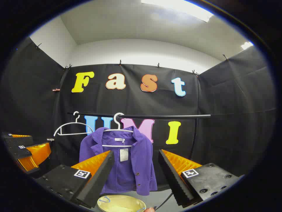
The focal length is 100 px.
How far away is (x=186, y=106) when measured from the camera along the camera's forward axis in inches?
42.20

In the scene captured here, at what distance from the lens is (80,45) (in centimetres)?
120.1

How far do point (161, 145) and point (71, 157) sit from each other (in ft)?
3.686

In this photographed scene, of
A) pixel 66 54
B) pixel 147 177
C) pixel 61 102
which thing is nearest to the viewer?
pixel 147 177

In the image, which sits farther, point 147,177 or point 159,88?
point 159,88

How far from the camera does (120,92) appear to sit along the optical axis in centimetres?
102.6

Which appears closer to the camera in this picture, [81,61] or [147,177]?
[147,177]

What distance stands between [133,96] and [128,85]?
0.157m

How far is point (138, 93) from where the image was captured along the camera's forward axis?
3.417 feet

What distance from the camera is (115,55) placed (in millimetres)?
1318

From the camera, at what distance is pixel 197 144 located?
94.3 centimetres

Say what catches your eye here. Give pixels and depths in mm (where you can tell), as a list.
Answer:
- empty white hanger [72, 127]
- pale yellow hamper [121, 203]
- black rail [141, 116]: 426 mm
- purple corduroy jacket [127, 160]: 437 mm

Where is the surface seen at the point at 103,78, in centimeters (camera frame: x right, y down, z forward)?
(-45.4, -38.2, 103.5)

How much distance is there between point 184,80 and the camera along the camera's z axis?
1147 mm

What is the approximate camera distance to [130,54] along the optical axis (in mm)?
1358

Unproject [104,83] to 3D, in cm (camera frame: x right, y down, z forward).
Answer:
(-42.9, -30.4, 102.5)

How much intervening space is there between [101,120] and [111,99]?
0.923ft

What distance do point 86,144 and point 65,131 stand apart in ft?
2.479
